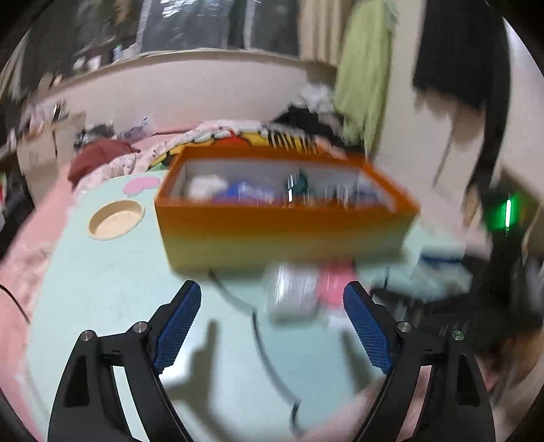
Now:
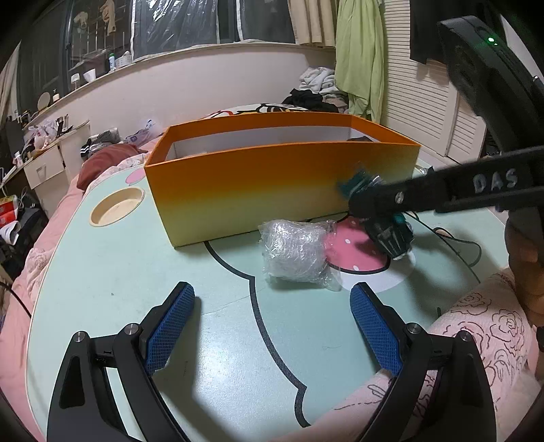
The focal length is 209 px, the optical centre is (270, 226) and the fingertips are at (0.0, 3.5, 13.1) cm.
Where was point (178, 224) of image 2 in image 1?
[181, 253]
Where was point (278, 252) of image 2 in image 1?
[282, 296]
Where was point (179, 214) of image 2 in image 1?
[184, 245]
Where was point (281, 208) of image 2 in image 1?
[283, 252]
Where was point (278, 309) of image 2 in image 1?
[278, 341]
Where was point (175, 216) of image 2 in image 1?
[180, 246]
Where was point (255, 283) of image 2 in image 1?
[257, 315]
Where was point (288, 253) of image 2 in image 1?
[290, 298]
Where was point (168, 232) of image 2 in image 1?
[169, 254]
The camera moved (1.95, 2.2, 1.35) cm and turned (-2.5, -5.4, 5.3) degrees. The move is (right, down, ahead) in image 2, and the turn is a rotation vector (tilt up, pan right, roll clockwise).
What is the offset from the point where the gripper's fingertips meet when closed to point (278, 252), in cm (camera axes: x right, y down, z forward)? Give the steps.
Match in image 1: (282, 296)
Lens distortion: small
With the camera's turn undone = (282, 296) rotated by (2.5, 5.4, -5.3) degrees = (308, 284)
Parallax in y = 284 - 252 = 32 px
Pixels from centre = 284 - 226 = 58 px
Depth = (focal length * move down - pixels from centre * move ahead) / parallax = (209 * 2.2 - 58 * 1.35) / 32 = (459.8 - 78.3) / 32 = 381.5 / 32 = 11.9 cm
Right of the camera = (x - centre x) * depth / focal length = (278 - 270) * 11.9 / 209 = 0.5 cm
Down from the camera = (y - centre y) * depth / focal length = (252 - 226) * 11.9 / 209 = 1.5 cm
From the fingertips = (right, down, depth) - fingertips = (0.5, 1.5, 11.9) - (0.0, 3.5, 13.1) = (0.5, -2.0, -1.2) cm
Would the fingertips close on that exact spot? no
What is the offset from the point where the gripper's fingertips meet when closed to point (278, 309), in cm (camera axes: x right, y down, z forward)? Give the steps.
Match in image 1: (278, 341)
Lens distortion: noticeable, but triangulation still works here
With the camera's turn undone = (278, 341) rotated by (2.5, 5.4, -5.3) degrees = (308, 328)
Parallax in x = 308 - 278 = 30 px
Pixels from centre = 308 - 270 = 38 px
Depth = (focal length * move right - pixels from centre * move ahead) / parallax = (209 * 1.95 - 38 * 1.35) / 30 = (407.55 - 51.3) / 30 = 356.25 / 30 = 11.9 cm
Right of the camera ~ 0.5 cm
Down from the camera ~ 5.0 cm
From the fingertips = (right, down, depth) - fingertips = (0.5, 5.0, 11.9) - (0.0, 3.5, 13.1) = (0.5, 1.5, -1.2) cm
Would the fingertips close on that exact spot? maybe
